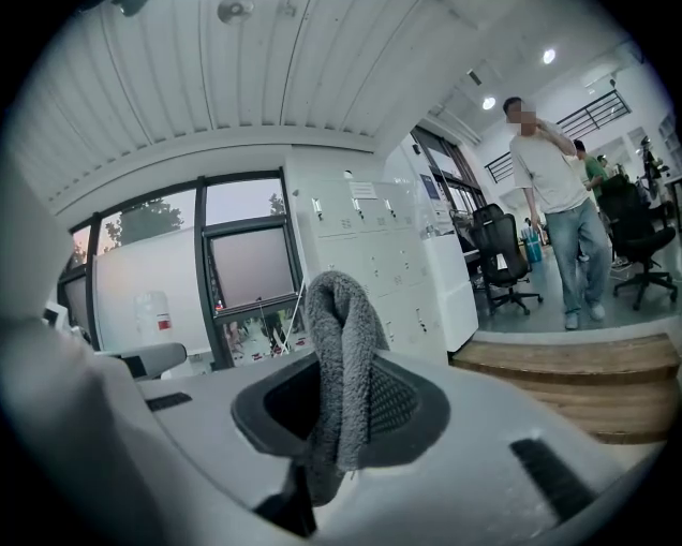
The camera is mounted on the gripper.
Operator: Quick one: depth of the folded grey cloth near (x=342, y=330)?
A: 9.3 cm
B: 29.7 cm
C: 52.9 cm
D: 16.7 cm
Robot: A
Operator: So which is further, the surface at (x=264, y=174) or the surface at (x=317, y=298)?
A: the surface at (x=264, y=174)
B: the surface at (x=317, y=298)
Robot: A
Operator: Distance of the surface at (x=338, y=214) from the lens?
A: 104.1 cm
B: 22.3 cm
C: 10.3 cm
D: 48.1 cm
Robot: A
Operator: Check: the surface at (x=451, y=329) nearer than 60 cm to camera?
A: Yes
B: No
Robot: B
Operator: The surface at (x=240, y=324) nearer to the lens than the surface at (x=457, y=137)?
A: No
B: Yes
Robot: B
Operator: From this vantage point, how far off is the surface at (x=404, y=256)?
A: 395.9 cm
B: 118.7 cm
C: 177.3 cm
D: 265.0 cm
Robot: B
